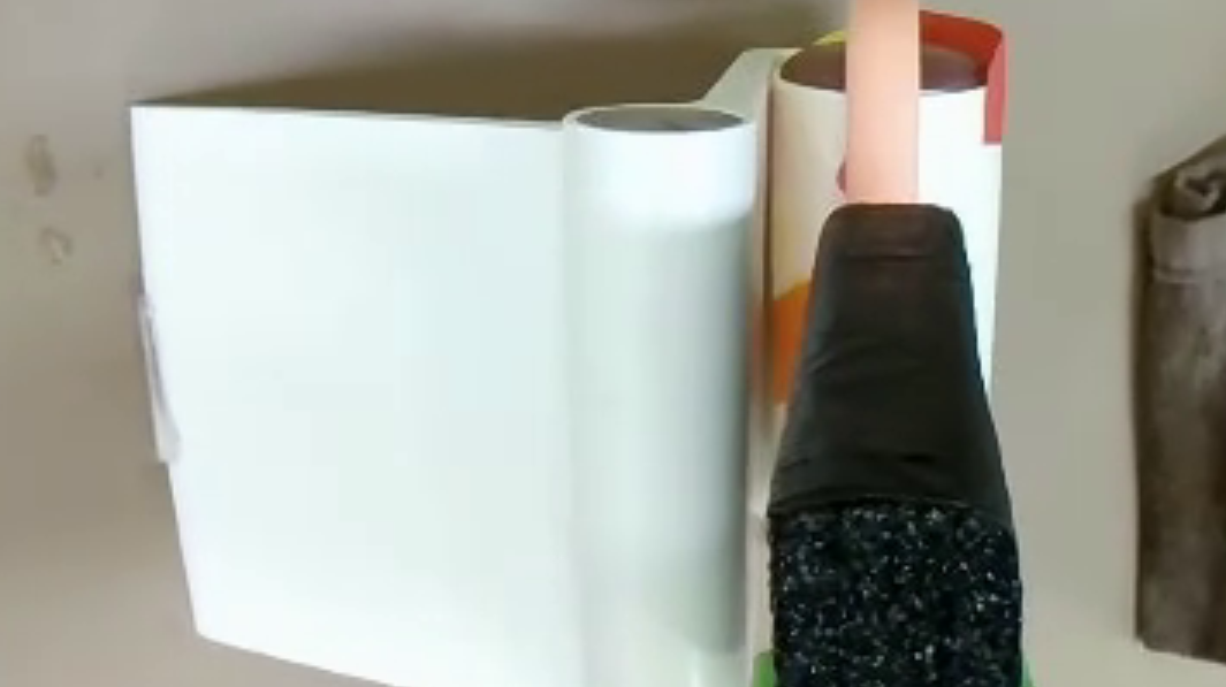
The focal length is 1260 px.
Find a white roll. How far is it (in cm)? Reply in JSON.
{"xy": [661, 177], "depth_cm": 15.6}
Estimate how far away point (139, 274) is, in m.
0.201
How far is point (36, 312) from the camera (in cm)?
19.2
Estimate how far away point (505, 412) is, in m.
0.187
